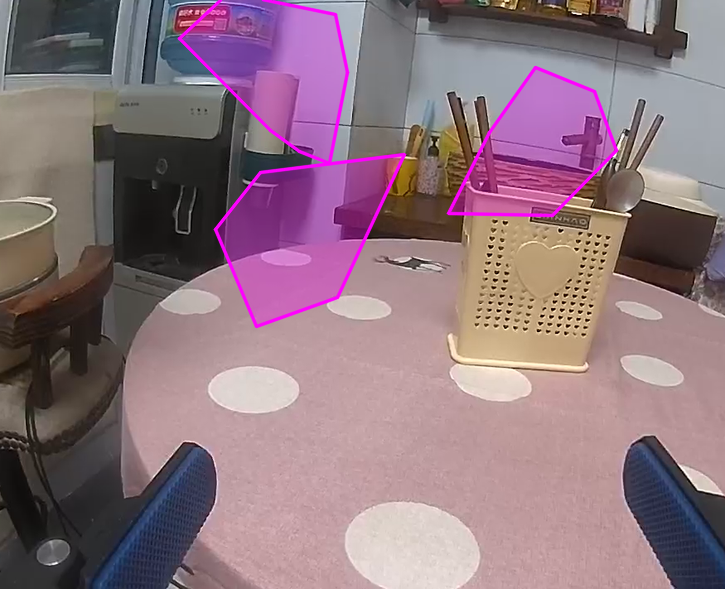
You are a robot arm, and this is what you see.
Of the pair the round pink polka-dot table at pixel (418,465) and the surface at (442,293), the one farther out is the surface at (442,293).
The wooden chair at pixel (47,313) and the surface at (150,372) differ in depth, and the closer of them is the surface at (150,372).
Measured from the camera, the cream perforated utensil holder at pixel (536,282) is 16.4 inches away.
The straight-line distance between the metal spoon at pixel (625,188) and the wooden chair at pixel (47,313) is 22.4 inches.
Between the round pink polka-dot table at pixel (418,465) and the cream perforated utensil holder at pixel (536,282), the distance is 7.8 inches.
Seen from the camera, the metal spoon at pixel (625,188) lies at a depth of 15.4 inches.
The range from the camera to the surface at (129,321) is 44.9 inches.
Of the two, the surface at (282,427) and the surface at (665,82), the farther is the surface at (665,82).
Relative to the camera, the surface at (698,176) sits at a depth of 47.1 inches.
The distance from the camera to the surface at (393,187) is 53.2 inches.
